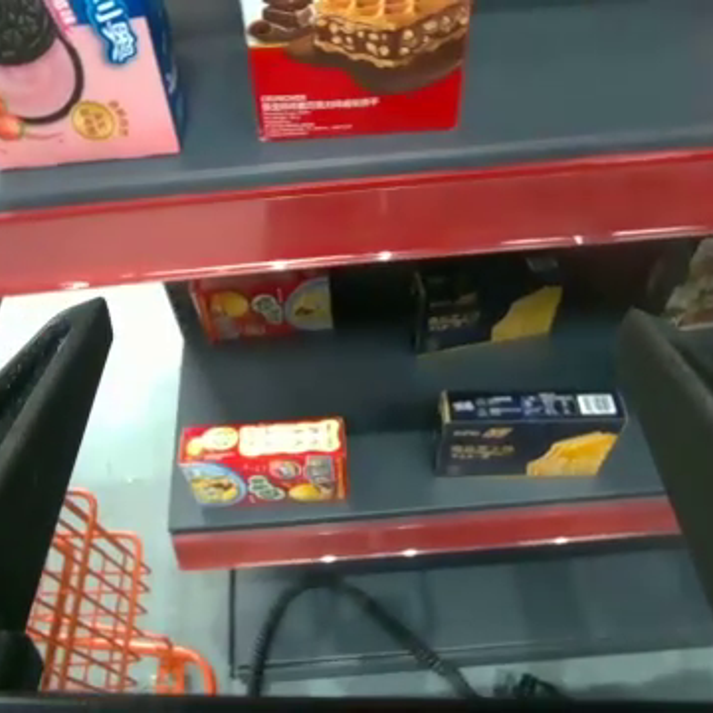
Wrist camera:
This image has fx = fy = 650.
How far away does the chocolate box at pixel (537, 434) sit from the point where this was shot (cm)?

63.1 centimetres

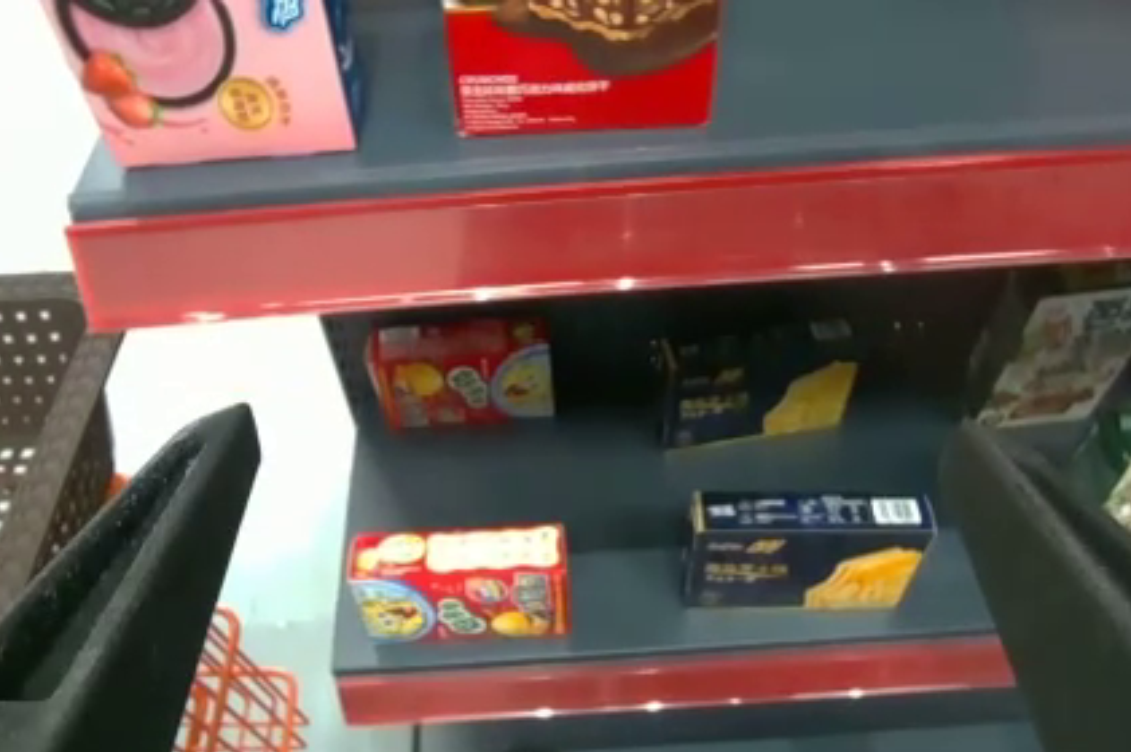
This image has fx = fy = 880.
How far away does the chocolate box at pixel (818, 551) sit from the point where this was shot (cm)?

65.6 centimetres

